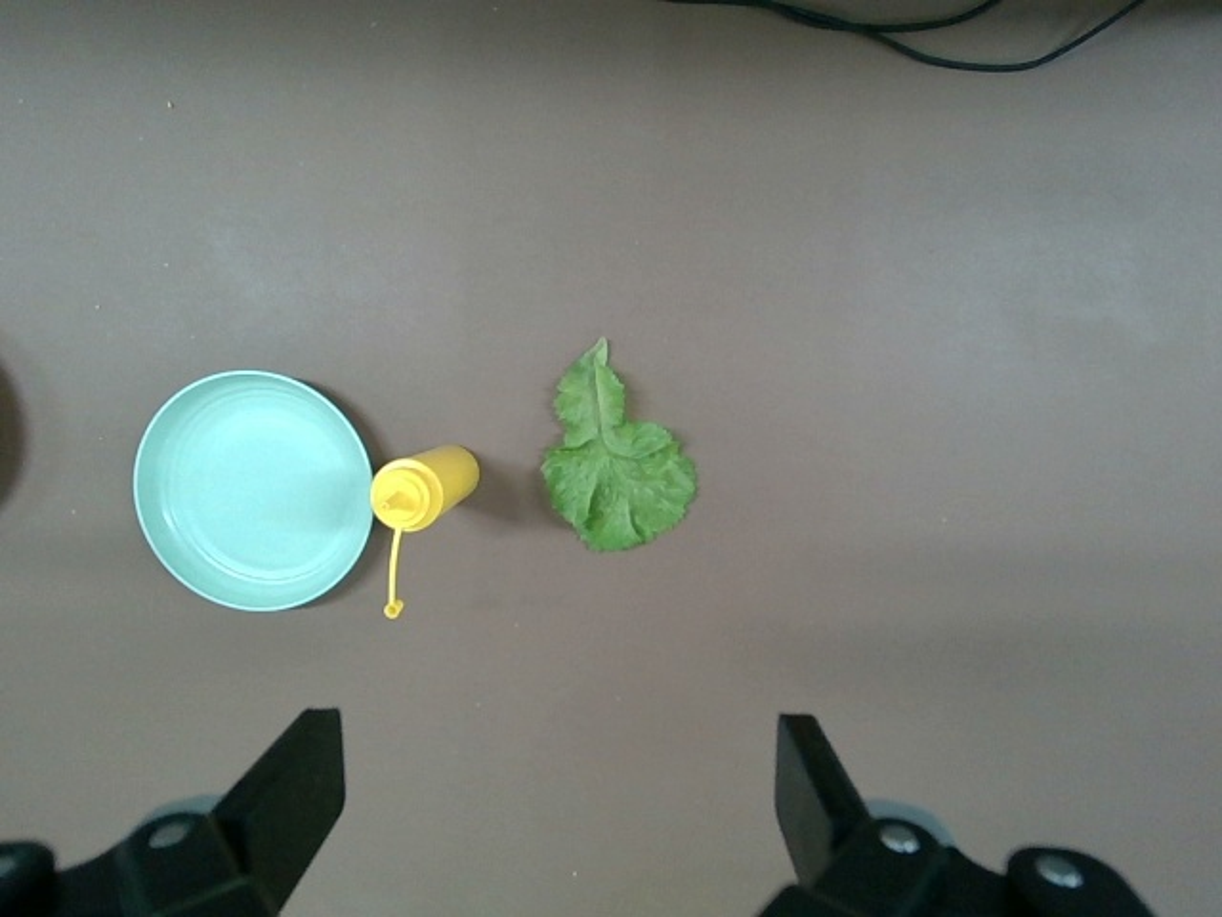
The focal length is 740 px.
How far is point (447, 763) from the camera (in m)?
0.650
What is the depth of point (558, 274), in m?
0.596
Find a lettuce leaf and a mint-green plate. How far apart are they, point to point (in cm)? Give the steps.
Lettuce leaf: pixel (621, 478), depth ≈ 60.4 cm
Mint-green plate: pixel (252, 476), depth ≈ 61.5 cm
Gap in the image plane ≈ 30.8 cm
Depth gap = 61.5 − 60.4 = 1.1 cm
Total distance = √(gap in the image plane² + depth gap²) = √(30.8² + 1.1²) = 30.8 cm
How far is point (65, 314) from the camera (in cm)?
61.0
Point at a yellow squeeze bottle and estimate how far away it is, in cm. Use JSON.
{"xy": [413, 488], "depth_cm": 46.6}
